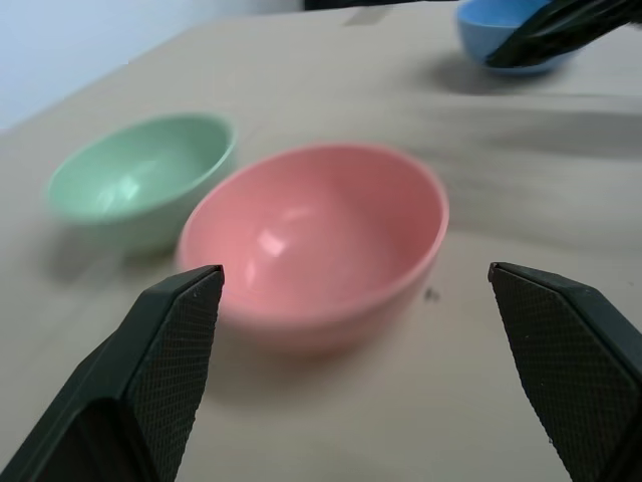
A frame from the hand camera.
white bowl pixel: No white bowl visible.
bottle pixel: Not in frame.
pixel <372, 338> depth value: 210 mm.
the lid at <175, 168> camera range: No lid in view.
